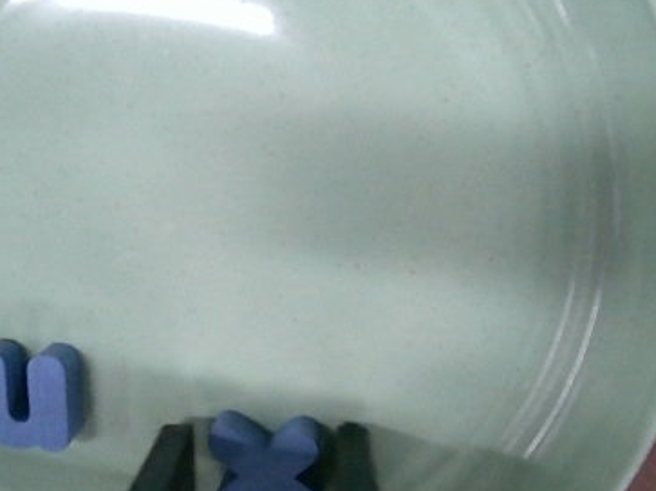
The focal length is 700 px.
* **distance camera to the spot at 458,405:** 15 cm
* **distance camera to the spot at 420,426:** 16 cm
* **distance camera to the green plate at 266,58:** 14 cm
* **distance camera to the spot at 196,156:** 15 cm
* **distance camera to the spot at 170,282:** 15 cm
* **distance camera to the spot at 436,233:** 15 cm
